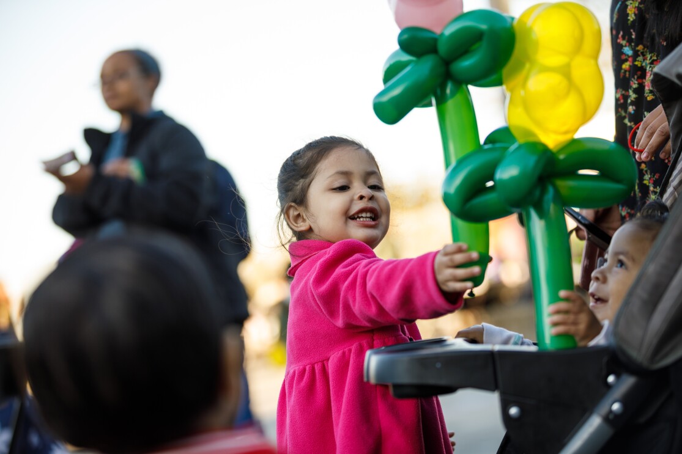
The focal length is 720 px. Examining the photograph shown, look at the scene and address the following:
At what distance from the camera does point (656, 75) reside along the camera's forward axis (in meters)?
1.34

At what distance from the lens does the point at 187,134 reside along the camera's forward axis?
9.25 feet

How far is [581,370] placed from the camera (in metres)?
1.12

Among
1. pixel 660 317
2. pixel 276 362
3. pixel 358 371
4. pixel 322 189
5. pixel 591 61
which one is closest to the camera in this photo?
pixel 660 317

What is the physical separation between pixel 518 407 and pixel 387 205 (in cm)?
80

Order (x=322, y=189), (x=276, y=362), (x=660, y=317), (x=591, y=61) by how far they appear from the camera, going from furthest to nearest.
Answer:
1. (x=276, y=362)
2. (x=322, y=189)
3. (x=591, y=61)
4. (x=660, y=317)

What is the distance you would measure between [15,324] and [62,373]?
1.71 metres

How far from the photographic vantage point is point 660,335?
1064 mm

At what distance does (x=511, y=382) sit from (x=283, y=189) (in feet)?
3.35

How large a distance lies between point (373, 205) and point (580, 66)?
0.67 metres

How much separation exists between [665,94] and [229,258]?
5.84 feet

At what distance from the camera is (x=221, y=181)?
286 centimetres

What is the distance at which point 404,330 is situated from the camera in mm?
1720

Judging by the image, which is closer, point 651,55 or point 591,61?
point 591,61

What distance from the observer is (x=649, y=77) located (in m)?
1.83

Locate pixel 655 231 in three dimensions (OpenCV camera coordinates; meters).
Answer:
(0.60, 0.01, 1.38)

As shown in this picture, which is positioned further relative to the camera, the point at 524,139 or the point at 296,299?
the point at 296,299

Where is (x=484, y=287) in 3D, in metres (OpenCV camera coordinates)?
(2.13, 0.90, 10.73)

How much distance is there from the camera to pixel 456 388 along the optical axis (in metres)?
1.18

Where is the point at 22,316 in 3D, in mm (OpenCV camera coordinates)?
(-470, 132, 1066)

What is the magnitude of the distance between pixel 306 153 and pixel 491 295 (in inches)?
366

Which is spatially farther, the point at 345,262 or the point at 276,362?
the point at 276,362

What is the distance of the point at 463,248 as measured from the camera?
4.25 feet
